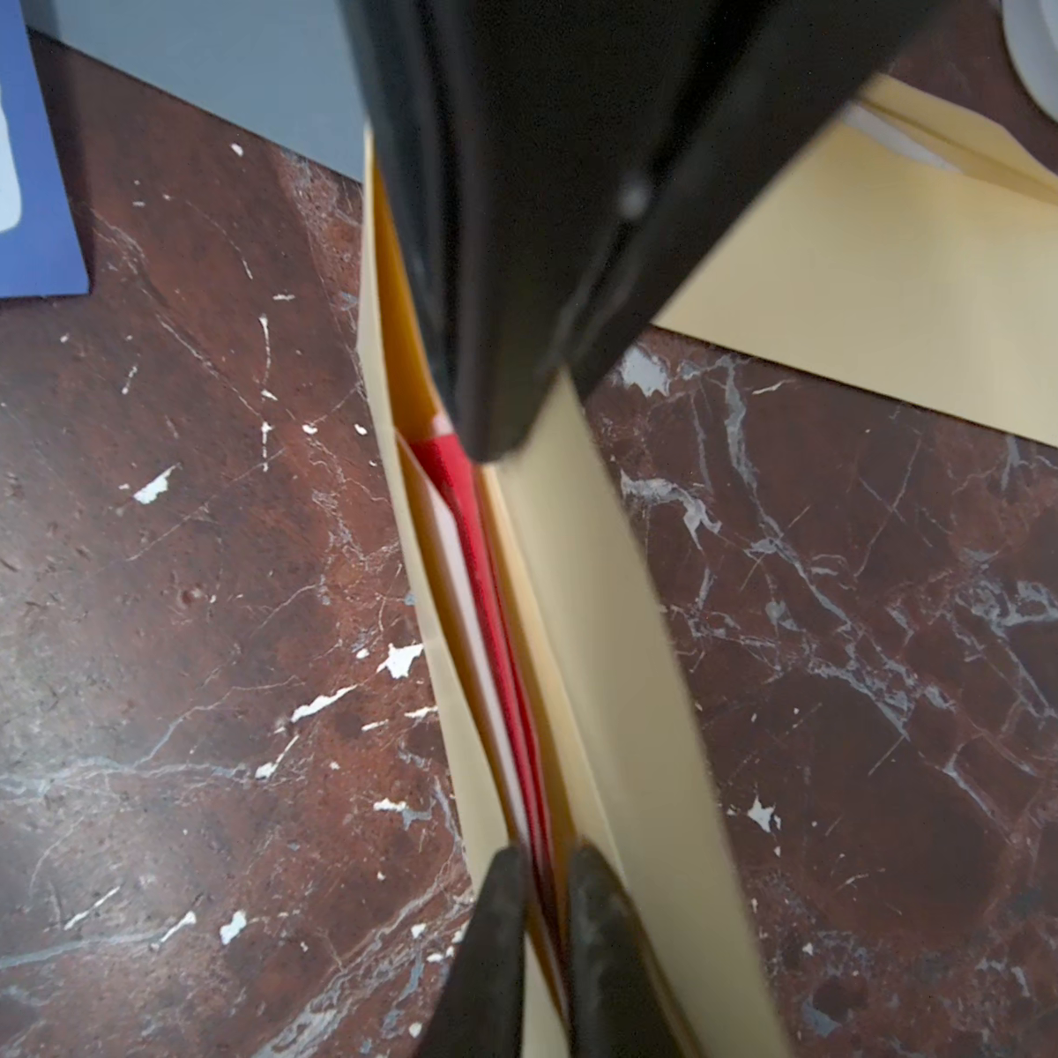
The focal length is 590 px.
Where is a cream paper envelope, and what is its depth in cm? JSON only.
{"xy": [892, 273], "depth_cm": 24.4}
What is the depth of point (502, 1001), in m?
0.07
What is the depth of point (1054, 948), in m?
0.26
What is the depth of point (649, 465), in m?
0.21
